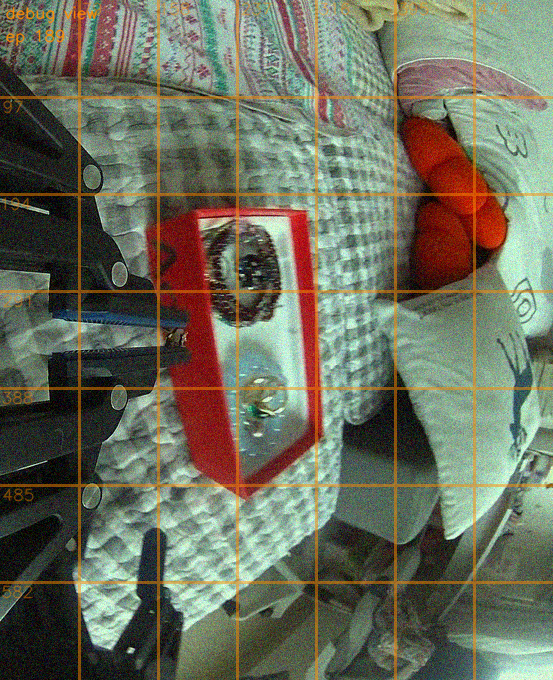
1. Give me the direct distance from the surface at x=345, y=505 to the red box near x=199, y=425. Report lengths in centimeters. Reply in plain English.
The Euclidean distance from the surface at x=345, y=505 to the red box near x=199, y=425 measures 39.9 cm.
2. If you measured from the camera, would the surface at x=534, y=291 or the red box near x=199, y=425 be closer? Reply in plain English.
Between the red box near x=199, y=425 and the surface at x=534, y=291, the nearer to the camera turns out to be the red box near x=199, y=425.
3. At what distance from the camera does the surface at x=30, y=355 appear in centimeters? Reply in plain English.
The z-distance from the camera to the surface at x=30, y=355 is 13.4 cm.
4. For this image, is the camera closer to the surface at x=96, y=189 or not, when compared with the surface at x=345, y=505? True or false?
true
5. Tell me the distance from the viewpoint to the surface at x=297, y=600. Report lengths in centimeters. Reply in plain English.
The distance between the camera and the surface at x=297, y=600 comes out to 100.0 cm.
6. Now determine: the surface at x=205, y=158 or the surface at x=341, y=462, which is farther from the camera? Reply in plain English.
In terms of distance to the camera, between the surface at x=205, y=158 and the surface at x=341, y=462 the larger belongs to the surface at x=341, y=462.
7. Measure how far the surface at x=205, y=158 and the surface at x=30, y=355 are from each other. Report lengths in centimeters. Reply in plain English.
As the crow flies, the surface at x=205, y=158 to the surface at x=30, y=355 is 17.5 cm.
